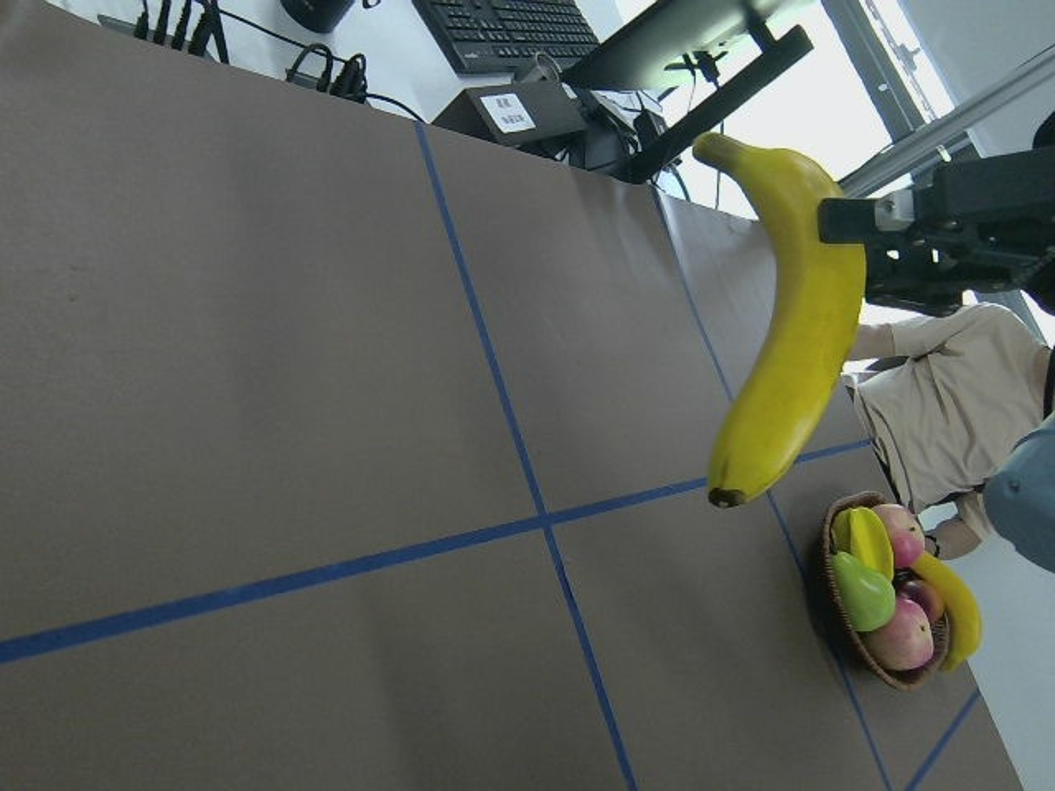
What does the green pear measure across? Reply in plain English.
Around 0.057 meters across.
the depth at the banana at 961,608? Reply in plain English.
Looks like 0.937 meters.
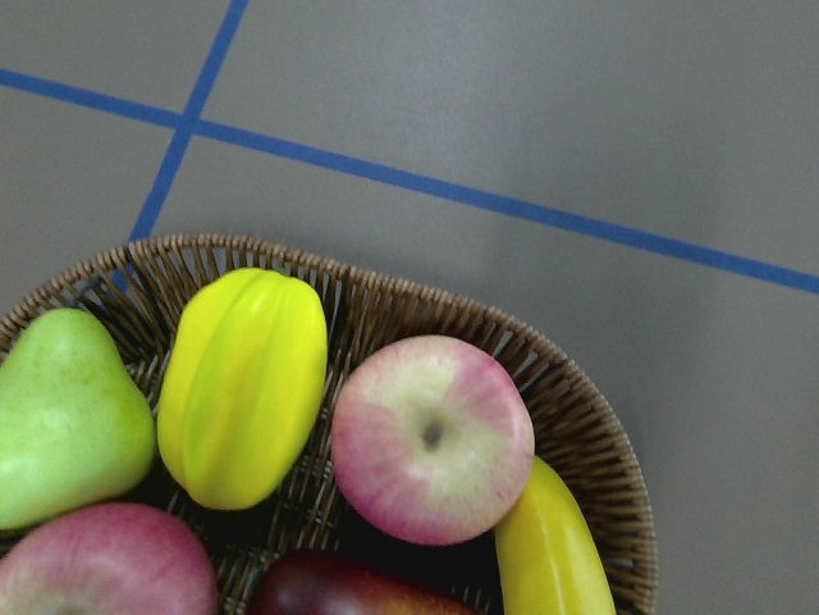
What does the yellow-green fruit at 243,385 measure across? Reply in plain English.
Around 0.062 meters across.
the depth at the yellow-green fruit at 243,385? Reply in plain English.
Looks like 0.223 meters.
